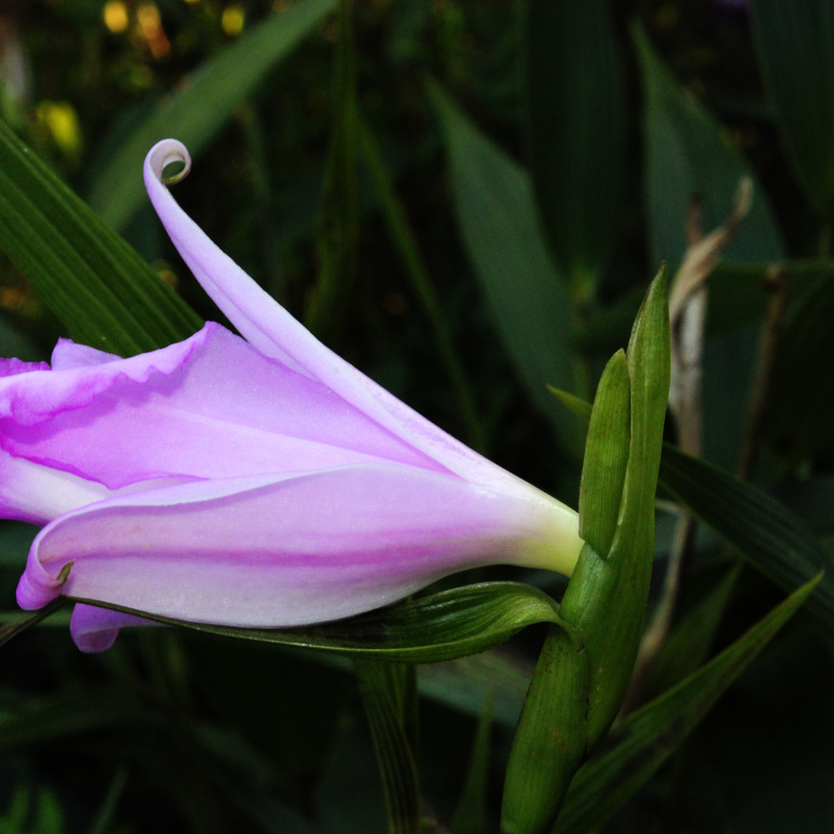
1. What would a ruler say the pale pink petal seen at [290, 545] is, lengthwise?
52 millimetres
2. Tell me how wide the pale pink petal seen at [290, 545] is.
14 millimetres
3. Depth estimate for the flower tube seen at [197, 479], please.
136 millimetres
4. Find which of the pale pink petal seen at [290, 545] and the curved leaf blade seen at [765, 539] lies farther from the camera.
the curved leaf blade
